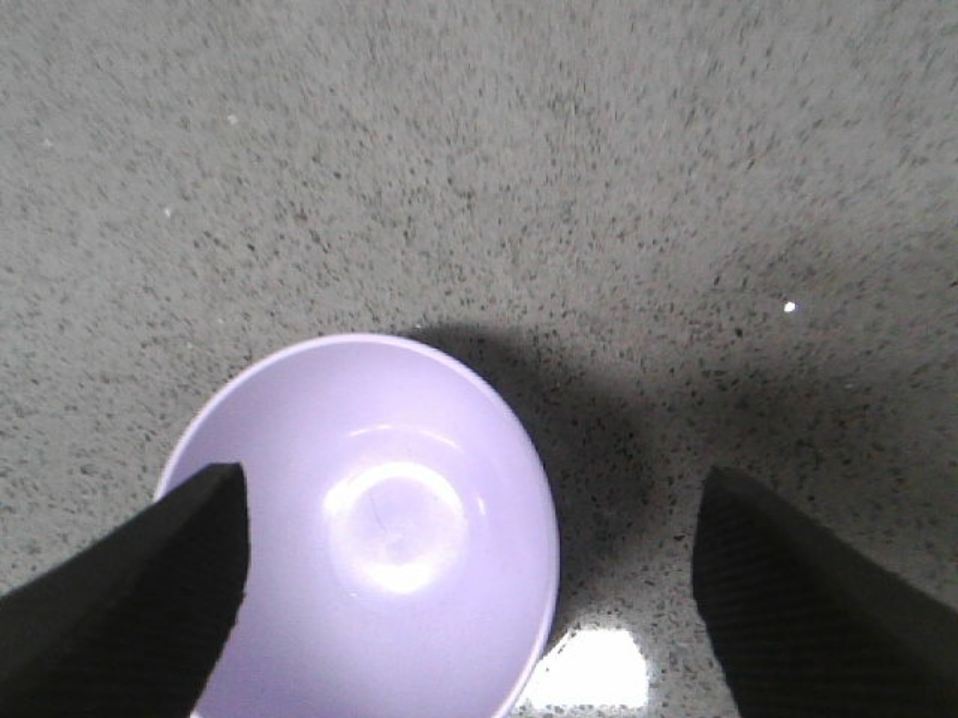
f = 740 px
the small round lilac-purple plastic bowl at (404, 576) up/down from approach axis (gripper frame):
Down: 3.9 in.
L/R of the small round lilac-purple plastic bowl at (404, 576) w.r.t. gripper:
Left.
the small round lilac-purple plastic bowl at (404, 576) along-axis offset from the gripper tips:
4.3 in.
